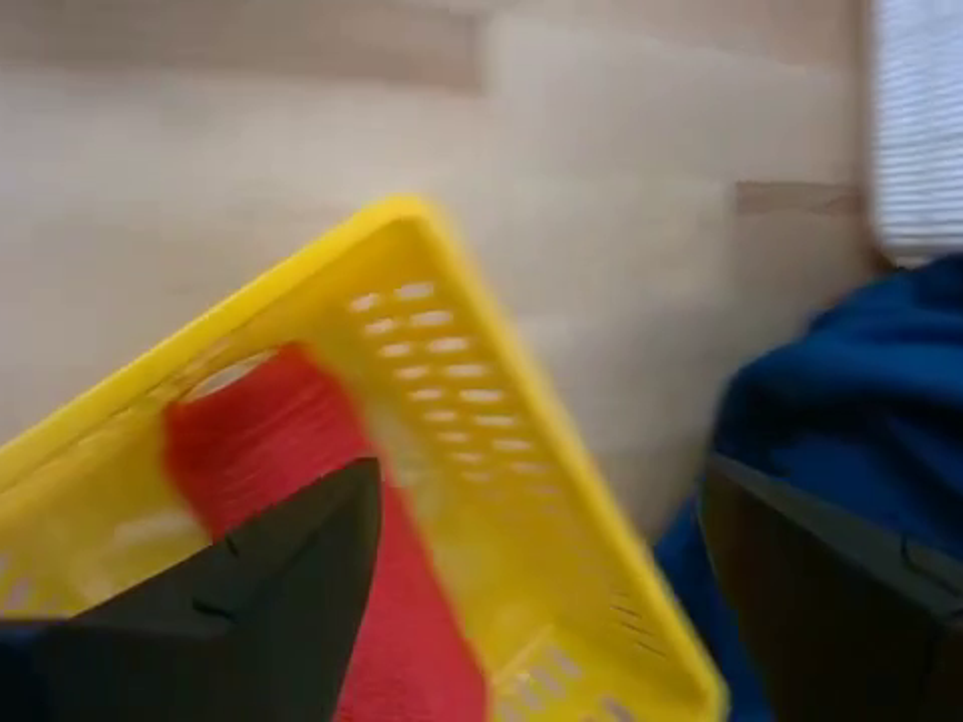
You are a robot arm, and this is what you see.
If the robot shifts sideways to the camera's right, does it go toward or away from the yellow tray at x=61, y=522? away from
Is the yellow tray at x=61, y=522 closer to the image's right edge than to its left edge? no
